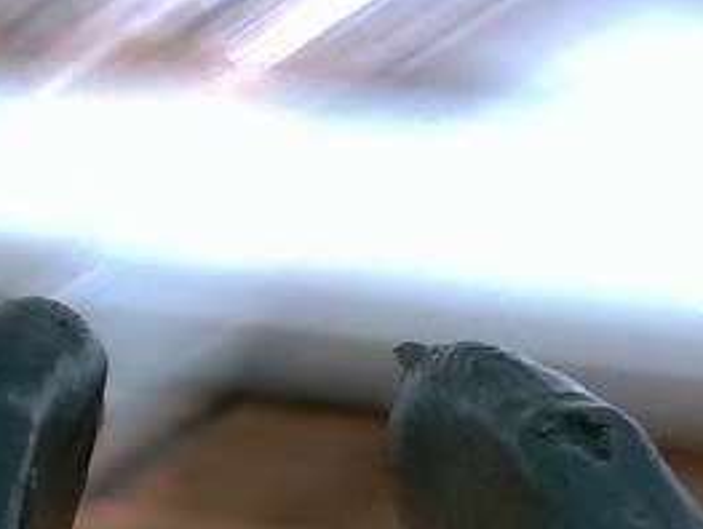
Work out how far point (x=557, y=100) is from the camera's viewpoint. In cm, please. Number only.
21.5
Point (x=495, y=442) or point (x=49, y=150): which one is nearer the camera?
point (x=495, y=442)
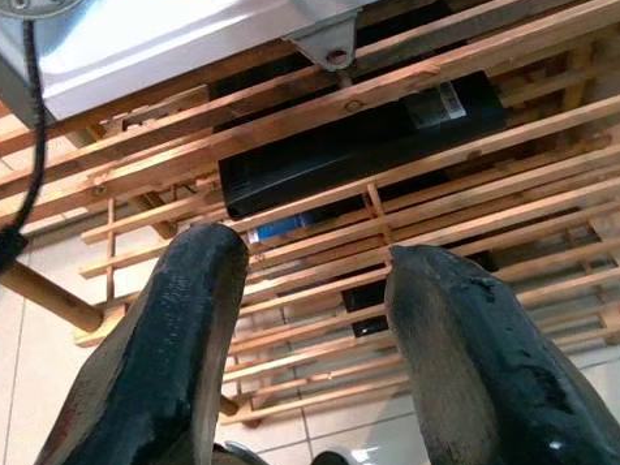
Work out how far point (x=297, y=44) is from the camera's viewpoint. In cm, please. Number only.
30.6
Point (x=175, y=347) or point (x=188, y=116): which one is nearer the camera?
point (x=175, y=347)
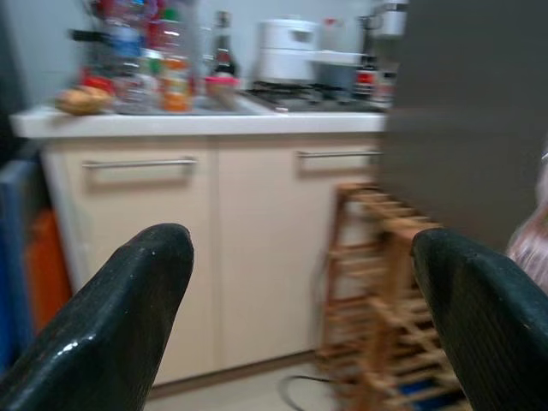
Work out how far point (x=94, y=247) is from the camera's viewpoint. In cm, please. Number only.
68.8
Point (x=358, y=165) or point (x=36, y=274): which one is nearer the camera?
point (x=36, y=274)
